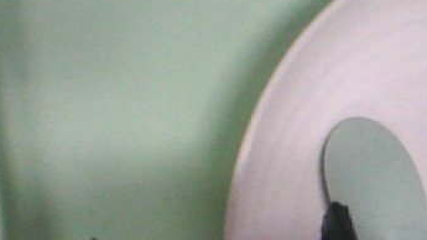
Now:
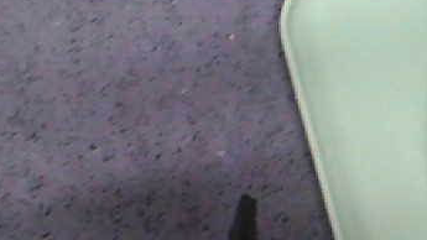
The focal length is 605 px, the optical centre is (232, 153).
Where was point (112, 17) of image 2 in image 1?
out of view
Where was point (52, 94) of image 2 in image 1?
out of view
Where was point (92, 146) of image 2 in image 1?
out of view
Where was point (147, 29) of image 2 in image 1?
out of view
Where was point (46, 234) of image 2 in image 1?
out of view
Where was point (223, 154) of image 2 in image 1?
out of view
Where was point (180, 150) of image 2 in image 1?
out of view
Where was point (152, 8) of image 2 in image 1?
out of view
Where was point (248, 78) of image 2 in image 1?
out of view
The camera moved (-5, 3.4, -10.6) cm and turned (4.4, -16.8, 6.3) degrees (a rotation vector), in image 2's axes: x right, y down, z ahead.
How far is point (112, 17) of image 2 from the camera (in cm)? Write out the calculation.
In image 1: out of view, so can't triangulate
Depth by eye ≈ 30.7 cm
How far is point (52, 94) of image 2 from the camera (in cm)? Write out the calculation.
In image 1: out of view, so can't triangulate
Depth by eye ≈ 29.6 cm
